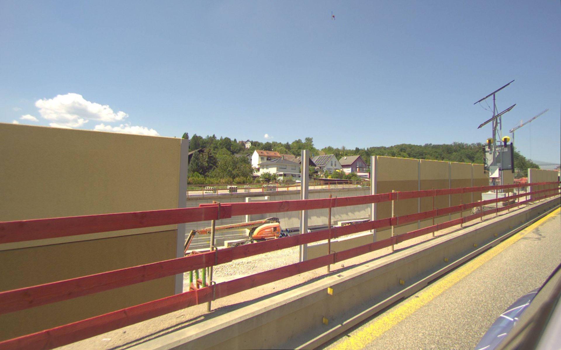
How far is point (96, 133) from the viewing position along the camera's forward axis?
6.89m

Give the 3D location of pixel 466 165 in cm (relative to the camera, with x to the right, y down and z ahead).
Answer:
(1512, -47, 2308)

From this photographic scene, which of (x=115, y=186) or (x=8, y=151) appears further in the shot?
(x=115, y=186)

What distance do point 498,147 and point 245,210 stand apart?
82.7 feet

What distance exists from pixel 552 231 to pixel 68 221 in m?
12.1

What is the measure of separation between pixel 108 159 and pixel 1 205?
2.09 metres

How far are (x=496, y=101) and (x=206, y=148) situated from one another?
70.4 meters

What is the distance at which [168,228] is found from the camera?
2870cm

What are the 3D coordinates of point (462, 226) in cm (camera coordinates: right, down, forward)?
(537, 152, 839)

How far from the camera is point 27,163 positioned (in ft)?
19.9

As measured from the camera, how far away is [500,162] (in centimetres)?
1618

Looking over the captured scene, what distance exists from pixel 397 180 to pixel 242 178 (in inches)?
1960

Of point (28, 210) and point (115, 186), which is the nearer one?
point (28, 210)

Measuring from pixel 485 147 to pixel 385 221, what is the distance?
7.51m

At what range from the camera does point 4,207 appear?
582cm

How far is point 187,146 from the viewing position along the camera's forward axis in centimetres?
832

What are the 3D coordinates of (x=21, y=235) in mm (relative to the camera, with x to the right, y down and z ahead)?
(-5248, 1258, 5967)

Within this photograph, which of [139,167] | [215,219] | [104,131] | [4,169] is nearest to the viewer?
[4,169]

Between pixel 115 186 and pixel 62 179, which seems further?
pixel 115 186

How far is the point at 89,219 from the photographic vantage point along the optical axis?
6.74 metres

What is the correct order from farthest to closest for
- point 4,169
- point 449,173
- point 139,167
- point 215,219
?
point 215,219
point 449,173
point 139,167
point 4,169

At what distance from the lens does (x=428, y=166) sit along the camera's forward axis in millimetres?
18522

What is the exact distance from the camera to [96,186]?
6.86 m
